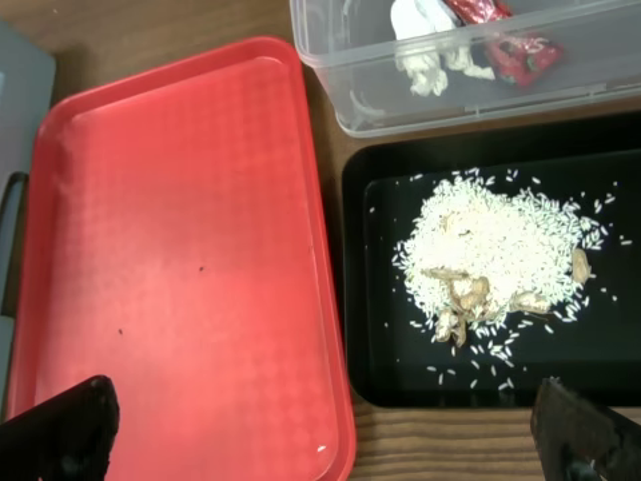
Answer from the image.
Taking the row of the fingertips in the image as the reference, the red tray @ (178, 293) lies above it.
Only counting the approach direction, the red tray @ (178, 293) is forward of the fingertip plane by 250 mm.
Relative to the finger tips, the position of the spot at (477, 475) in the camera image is lower.
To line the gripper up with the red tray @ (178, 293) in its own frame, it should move 129 mm to the left and 128 mm down.
